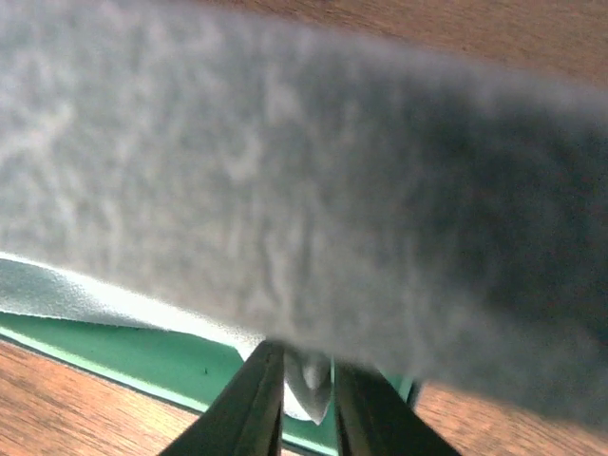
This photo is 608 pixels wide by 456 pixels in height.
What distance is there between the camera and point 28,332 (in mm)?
116

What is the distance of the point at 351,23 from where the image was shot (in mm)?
95

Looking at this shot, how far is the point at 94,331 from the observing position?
0.389 feet

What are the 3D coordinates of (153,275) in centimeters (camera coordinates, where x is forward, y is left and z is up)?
(10.8, 4.4, -1.4)

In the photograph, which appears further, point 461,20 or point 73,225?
point 73,225

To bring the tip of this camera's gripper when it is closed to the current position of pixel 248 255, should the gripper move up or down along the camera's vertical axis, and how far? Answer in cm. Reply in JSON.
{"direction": "up", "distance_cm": 2.7}

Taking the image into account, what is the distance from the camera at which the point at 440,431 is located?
10.7cm

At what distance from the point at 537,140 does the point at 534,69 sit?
0.017m

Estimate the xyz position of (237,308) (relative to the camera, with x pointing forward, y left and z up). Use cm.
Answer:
(10.2, 1.8, -2.2)

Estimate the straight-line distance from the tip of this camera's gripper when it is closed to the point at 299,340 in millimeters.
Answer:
6

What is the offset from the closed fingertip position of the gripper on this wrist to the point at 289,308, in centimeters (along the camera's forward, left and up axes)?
(0.2, 0.5, 1.3)

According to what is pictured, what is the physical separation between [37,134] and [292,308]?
0.306 feet

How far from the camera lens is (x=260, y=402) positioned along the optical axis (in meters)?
0.067

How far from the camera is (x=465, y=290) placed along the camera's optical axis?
0.088 meters

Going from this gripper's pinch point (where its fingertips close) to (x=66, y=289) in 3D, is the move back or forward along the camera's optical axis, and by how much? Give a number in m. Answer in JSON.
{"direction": "forward", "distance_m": 0.023}

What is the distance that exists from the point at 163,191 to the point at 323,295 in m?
0.052

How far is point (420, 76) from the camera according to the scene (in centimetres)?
9.4

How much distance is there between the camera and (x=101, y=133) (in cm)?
10.6

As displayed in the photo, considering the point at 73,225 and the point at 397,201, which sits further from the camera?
the point at 73,225

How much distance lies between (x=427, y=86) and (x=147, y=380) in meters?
0.114

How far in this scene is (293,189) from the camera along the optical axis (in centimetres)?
9.3

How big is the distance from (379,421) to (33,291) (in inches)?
4.67

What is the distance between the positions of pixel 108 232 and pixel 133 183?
1.8cm

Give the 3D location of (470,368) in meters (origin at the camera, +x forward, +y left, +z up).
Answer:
(0.096, -0.044, -0.037)
